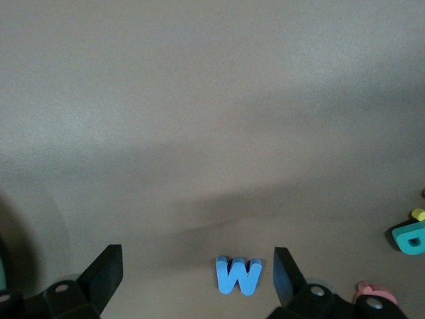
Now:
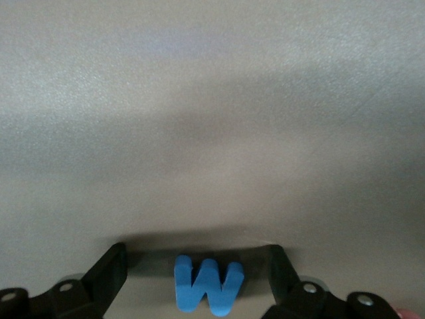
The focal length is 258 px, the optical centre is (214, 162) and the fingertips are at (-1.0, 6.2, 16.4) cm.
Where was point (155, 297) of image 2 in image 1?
[203, 283]
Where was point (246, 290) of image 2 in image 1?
[264, 276]
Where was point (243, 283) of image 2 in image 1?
[261, 272]
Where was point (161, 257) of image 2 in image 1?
[205, 256]
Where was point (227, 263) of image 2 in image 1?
[250, 258]
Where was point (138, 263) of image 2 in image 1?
[185, 260]
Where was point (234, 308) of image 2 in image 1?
[257, 289]
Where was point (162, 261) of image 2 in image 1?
[206, 259]
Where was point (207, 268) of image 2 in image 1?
[237, 263]
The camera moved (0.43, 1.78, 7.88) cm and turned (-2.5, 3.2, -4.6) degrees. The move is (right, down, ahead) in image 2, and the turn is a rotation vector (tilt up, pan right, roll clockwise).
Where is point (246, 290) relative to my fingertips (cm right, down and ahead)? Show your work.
Match in image 1: (264, 276)
Lens distortion: small
Corrected for the turn = (264, 276) rotated by (2.5, -3.2, 4.6) degrees = (240, 265)
Disparity in y = 265 - 290 = -25 px
Pixels from centre = 265 - 162 = 103 px
Depth = (focal length * move down - pixels from centre * move ahead) / disparity = (258 * 1.78 - 103 * 7.88) / (-25) = (459.24 - 811.64) / (-25) = -352.4 / (-25) = 14.1 cm
Right of the camera = (x - centre x) * depth / focal length = (246 - 214) * 14.1 / 258 = 1.7 cm
Down from the camera = (y - centre y) * depth / focal length = (290 - 162) * 14.1 / 258 = 7.0 cm
Offset = (right, down, depth) - fingertips = (1.7, 7.0, 14.1) - (-1.0, 6.2, 16.4) = (2.7, 0.8, -2.3) cm
Between the fingers? maybe
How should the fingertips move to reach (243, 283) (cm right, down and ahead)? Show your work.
Match in image 1: (261, 272)
Lens distortion: small
Corrected for the turn = (261, 272) rotated by (2.5, -3.2, 4.6) degrees = (237, 261)
Disparity in y = 261 - 283 = -22 px
Pixels from centre = 261 - 162 = 99 px
Depth = (focal length * move down - pixels from centre * move ahead) / disparity = (258 * 1.78 - 99 * 7.88) / (-22) = (459.24 - 780.12) / (-22) = -320.88 / (-22) = 14.6 cm
Right of the camera = (x - centre x) * depth / focal length = (243 - 214) * 14.6 / 258 = 1.6 cm
Down from the camera = (y - centre y) * depth / focal length = (283 - 162) * 14.6 / 258 = 6.8 cm
Offset = (right, down, depth) - fingertips = (1.6, 6.8, 14.6) - (-1.0, 6.2, 16.4) = (2.6, 0.6, -1.8) cm
Between the fingers? maybe
